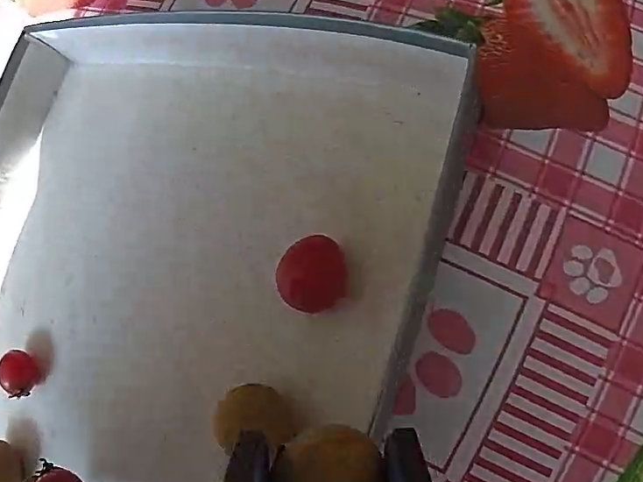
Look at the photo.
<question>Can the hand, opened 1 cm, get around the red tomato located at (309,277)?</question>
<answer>no</answer>
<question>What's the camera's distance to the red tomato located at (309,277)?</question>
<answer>Looks like 16.5 cm.</answer>
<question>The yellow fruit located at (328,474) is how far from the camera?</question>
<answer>It's roughly 11.1 cm from the lens.</answer>
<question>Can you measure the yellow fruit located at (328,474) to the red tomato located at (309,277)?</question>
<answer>About 7.0 cm, straight-line.</answer>
